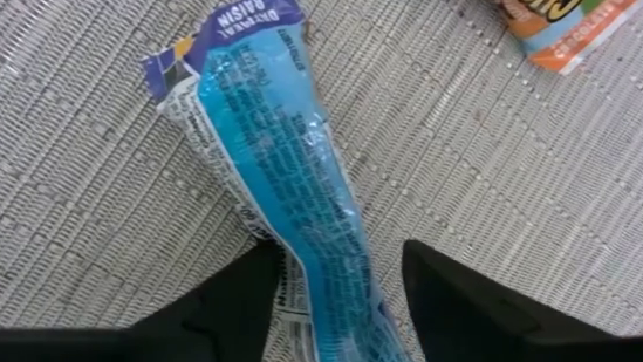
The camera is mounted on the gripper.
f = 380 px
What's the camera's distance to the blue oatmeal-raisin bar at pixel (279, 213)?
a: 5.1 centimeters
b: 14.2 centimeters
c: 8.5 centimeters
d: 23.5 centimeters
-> c
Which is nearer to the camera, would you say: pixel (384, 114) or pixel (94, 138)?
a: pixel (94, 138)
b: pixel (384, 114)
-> a
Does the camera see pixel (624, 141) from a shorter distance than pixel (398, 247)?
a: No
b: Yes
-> a
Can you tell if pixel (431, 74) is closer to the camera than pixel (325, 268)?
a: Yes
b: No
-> b
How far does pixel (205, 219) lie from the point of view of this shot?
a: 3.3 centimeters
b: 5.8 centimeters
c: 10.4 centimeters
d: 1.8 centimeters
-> c
